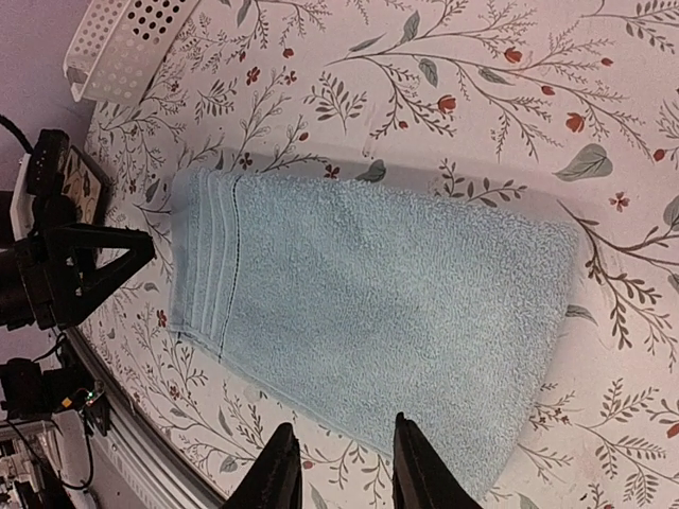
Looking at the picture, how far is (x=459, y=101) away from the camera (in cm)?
19.5

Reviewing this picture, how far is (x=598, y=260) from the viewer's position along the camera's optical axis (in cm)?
15.6

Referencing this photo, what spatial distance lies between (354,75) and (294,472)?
235mm

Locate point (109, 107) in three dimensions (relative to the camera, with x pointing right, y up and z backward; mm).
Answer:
(-349, 218, -438)

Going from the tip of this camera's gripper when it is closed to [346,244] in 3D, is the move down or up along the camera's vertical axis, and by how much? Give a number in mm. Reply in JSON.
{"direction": "up", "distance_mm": 57}

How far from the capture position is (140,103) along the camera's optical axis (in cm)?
38.3

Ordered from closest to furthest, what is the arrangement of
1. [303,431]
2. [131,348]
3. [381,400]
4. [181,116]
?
[381,400] < [303,431] < [181,116] < [131,348]

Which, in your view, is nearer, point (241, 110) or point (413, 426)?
point (413, 426)

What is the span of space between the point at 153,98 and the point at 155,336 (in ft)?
0.909

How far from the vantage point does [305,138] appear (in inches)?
9.85

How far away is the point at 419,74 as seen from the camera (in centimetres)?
20.8

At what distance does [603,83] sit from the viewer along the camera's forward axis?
152 millimetres

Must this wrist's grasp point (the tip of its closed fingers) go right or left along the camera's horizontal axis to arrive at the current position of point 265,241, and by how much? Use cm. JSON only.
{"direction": "left", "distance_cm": 5.3}

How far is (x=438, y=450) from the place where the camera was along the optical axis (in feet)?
0.594

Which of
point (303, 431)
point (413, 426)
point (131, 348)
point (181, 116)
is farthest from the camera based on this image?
point (131, 348)

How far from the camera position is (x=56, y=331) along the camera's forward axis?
53.6 cm

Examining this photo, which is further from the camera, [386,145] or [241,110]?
[241,110]

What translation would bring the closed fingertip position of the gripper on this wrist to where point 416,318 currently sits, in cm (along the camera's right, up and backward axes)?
(4.0, 1.6, -9.9)

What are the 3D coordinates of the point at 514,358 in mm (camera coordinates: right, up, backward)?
(86, -53, -160)

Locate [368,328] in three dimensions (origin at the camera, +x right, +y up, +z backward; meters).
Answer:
(0.016, -0.044, -0.207)

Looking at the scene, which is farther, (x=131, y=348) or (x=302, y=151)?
(x=131, y=348)

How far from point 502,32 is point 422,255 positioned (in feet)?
0.491

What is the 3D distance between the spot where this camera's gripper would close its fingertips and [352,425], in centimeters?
12.7

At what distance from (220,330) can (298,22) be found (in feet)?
0.852

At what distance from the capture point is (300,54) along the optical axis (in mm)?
256

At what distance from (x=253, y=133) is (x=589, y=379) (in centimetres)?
28.9

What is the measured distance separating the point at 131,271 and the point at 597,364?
29.8 cm
